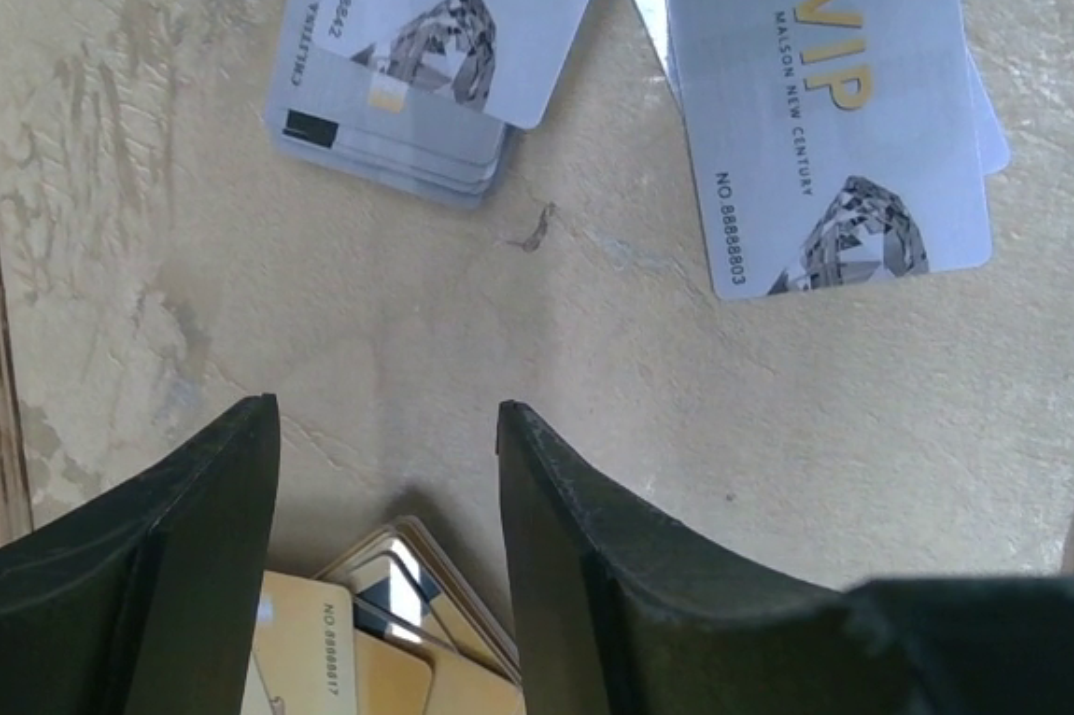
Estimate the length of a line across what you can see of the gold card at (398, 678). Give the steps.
Actual span ≈ 1.9 cm
Opposite edges: (357, 678), (432, 678)
Apparent span = 432 − 357 = 75 px
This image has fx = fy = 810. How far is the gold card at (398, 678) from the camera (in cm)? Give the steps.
Depth = focal length × actual span / apparent span = 810 × 1.9 / 75 = 20.5 cm
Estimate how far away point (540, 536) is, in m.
0.088
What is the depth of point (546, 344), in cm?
19.4
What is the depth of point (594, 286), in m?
0.188
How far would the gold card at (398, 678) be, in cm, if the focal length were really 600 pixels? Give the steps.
Depth = focal length × actual span / apparent span = 600 × 1.9 / 75 = 15.2 cm
